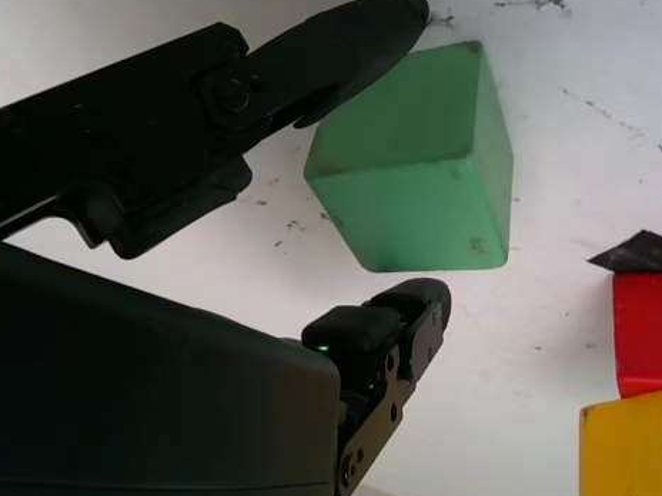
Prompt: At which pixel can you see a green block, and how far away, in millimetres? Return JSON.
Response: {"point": [415, 174], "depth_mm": 142}

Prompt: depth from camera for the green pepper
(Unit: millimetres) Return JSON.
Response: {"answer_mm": null}

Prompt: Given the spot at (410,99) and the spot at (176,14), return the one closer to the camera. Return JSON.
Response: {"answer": "spot at (410,99)"}

